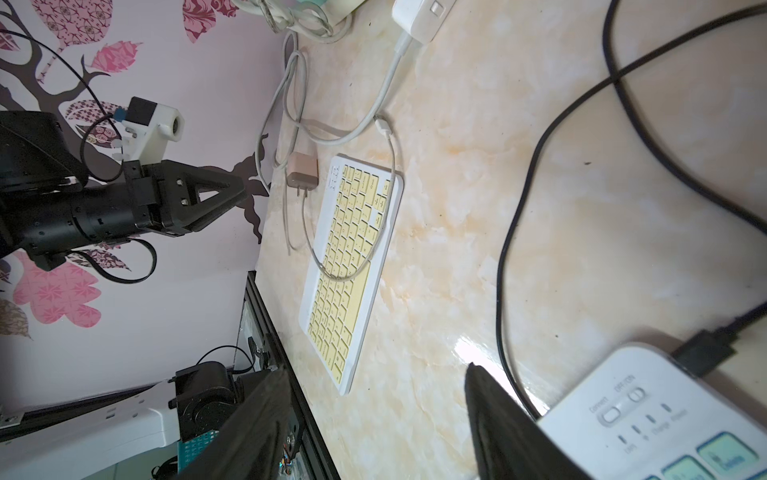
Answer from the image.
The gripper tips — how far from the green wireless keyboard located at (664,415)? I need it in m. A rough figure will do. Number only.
0.13
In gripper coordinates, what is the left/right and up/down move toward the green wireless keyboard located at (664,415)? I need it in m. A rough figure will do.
0.12 to the right and 0.03 down
